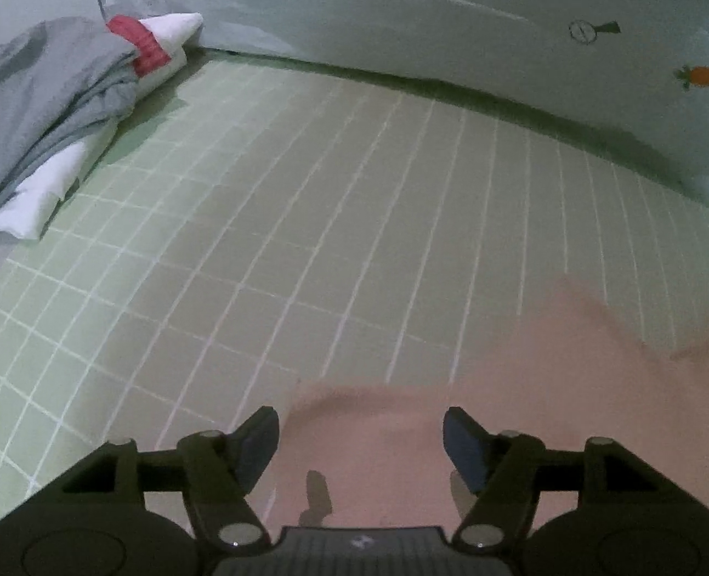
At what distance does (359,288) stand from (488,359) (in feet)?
0.32

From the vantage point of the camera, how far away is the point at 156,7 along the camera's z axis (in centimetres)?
45.4

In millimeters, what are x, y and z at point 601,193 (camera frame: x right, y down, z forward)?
(255, -100, 362)

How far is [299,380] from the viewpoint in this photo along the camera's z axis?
0.773 feet

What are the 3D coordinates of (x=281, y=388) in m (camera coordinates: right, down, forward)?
(-0.043, 0.058, 0.232)

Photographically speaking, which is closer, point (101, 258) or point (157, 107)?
point (101, 258)

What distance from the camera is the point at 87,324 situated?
0.819ft

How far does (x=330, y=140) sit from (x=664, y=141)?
384mm

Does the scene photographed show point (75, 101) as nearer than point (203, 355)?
No

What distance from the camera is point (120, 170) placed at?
35.3cm

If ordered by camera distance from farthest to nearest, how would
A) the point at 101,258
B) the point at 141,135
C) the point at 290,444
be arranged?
1. the point at 141,135
2. the point at 101,258
3. the point at 290,444

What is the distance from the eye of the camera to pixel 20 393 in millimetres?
213

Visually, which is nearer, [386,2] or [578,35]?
[578,35]

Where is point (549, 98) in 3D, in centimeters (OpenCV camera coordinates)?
(21.3, -21.2, 38.1)

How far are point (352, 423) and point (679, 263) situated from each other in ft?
1.16

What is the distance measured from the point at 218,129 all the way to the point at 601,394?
1.376 feet

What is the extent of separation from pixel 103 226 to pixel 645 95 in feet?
1.77

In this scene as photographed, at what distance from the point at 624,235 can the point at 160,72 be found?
0.56 metres

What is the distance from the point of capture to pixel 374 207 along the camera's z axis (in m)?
0.32

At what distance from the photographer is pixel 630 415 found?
22.3 cm

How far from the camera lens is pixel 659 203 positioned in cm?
36.8

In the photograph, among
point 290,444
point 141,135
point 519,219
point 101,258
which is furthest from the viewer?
point 141,135

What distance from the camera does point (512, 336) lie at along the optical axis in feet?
0.85
